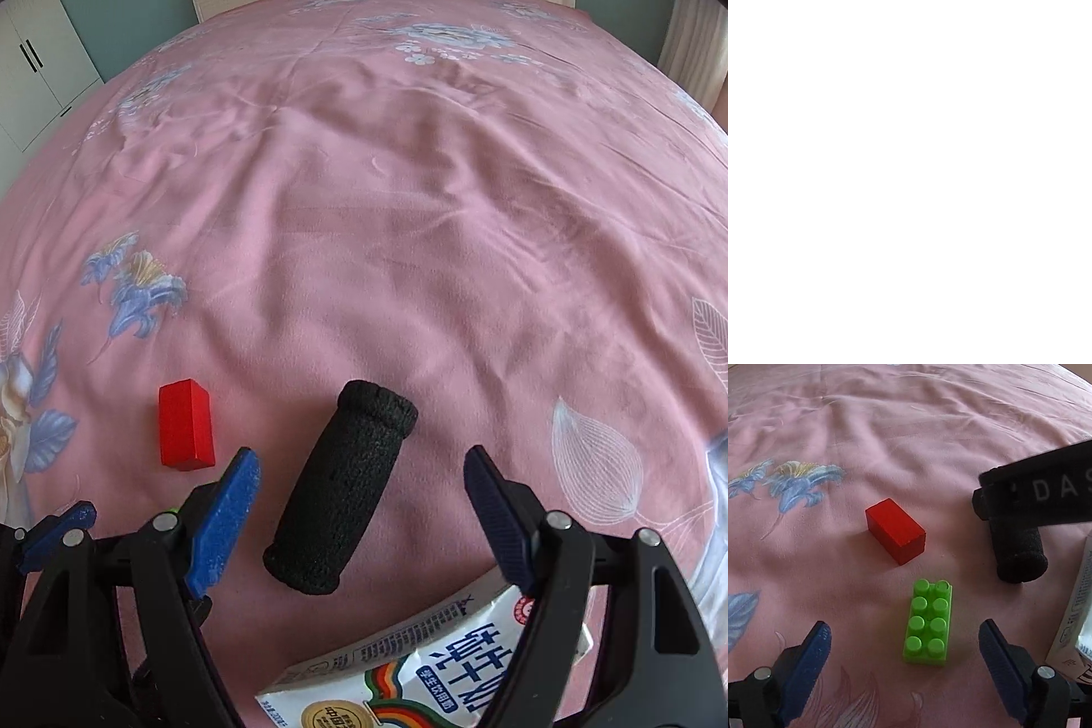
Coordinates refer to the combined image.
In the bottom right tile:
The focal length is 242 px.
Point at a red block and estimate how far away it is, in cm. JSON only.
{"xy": [896, 531], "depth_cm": 14.7}
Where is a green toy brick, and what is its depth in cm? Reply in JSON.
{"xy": [927, 623], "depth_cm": 12.0}
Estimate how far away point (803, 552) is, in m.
0.158
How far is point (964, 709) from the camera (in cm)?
10.7
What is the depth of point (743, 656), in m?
0.119
